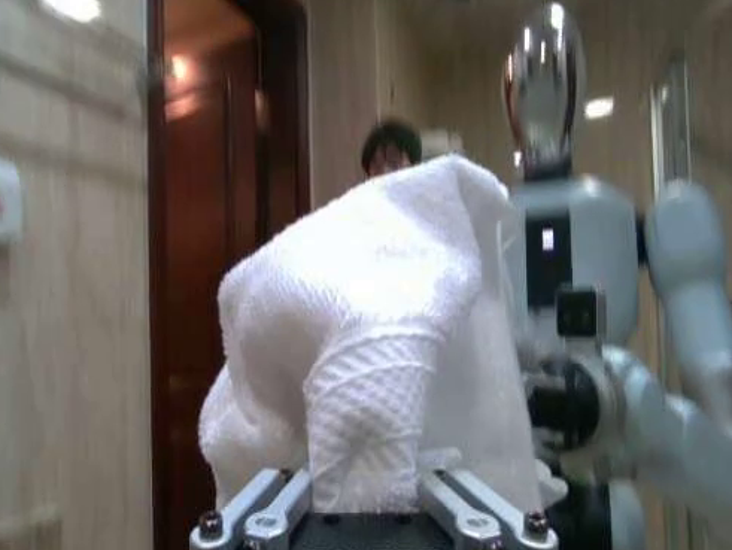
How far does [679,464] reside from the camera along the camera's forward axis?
1.980ft

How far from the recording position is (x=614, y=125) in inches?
100.55

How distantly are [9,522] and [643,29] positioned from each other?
2905 millimetres

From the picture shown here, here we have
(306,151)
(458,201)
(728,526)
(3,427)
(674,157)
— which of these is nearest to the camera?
(458,201)

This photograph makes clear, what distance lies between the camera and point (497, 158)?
2.723 m

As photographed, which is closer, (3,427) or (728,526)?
(728,526)

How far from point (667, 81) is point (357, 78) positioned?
157.5 centimetres

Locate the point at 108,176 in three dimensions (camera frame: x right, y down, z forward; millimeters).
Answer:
(-603, -173, 1092)

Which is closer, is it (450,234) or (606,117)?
(450,234)

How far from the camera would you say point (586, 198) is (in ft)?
2.919

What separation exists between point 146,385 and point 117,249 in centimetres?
26.2

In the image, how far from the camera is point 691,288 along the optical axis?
32.35 inches

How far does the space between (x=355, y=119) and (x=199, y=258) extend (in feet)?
2.588

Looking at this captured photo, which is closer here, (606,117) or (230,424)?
(230,424)

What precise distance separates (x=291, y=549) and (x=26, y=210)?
1027 millimetres

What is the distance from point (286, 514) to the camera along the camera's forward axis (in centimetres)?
13.6

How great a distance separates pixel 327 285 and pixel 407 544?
7.4cm

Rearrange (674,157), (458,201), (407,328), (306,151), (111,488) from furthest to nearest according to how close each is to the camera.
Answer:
1. (674,157)
2. (306,151)
3. (111,488)
4. (458,201)
5. (407,328)

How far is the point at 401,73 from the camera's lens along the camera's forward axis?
2179mm

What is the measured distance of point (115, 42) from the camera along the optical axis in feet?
3.692

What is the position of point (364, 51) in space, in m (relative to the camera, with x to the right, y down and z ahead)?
(-0.009, -0.658, 1.921)

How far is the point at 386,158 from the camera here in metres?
1.541

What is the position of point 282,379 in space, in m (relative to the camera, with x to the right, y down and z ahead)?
(-0.033, 0.031, 0.189)
